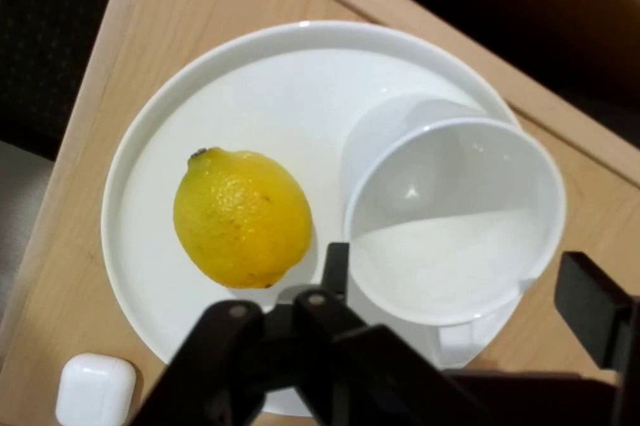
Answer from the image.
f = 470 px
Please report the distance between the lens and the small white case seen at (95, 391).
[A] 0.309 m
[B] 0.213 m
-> A
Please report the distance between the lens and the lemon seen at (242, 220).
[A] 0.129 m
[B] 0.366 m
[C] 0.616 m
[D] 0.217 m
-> D
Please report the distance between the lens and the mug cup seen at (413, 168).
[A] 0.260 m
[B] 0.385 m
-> A
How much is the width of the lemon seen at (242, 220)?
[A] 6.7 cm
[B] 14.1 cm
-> A
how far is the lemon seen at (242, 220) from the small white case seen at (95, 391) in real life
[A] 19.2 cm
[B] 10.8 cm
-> A
